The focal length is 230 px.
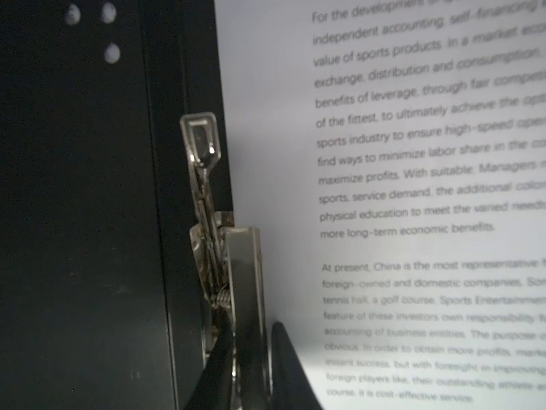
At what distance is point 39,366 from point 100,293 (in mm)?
51

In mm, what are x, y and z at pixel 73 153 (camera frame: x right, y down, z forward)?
(-86, -21, 92)

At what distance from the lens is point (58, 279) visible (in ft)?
0.323

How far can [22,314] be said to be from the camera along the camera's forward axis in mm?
99

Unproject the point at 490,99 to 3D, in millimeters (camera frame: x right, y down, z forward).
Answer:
(71, -33, 83)

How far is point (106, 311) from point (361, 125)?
134 mm

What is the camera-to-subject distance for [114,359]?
105 mm

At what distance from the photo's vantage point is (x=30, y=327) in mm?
100

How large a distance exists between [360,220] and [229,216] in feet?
0.169

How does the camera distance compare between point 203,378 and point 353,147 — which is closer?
point 203,378

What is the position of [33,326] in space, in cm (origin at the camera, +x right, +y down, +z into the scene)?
(-11.6, 5.5, 10.0)

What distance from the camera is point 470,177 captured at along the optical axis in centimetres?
8.8

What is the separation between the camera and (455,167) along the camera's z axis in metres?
0.087

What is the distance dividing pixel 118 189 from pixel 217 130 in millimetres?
51

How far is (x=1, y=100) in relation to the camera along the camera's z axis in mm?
87

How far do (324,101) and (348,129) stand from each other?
0.013 metres

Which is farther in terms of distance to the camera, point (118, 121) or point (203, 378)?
point (118, 121)

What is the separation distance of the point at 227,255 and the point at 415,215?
7.2 cm

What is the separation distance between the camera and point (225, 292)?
0.095 metres

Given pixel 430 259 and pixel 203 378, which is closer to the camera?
pixel 203 378

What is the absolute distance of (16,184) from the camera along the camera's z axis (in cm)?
9.2
